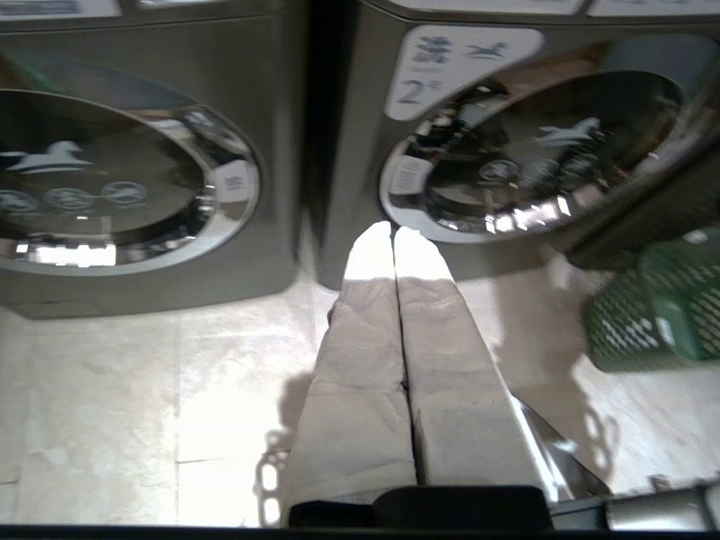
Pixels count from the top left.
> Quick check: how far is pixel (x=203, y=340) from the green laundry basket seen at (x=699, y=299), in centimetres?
122.8
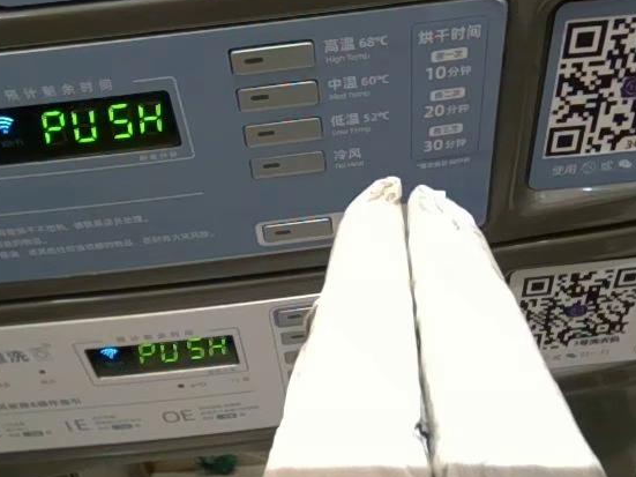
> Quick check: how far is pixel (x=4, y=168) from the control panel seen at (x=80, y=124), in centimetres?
3.4
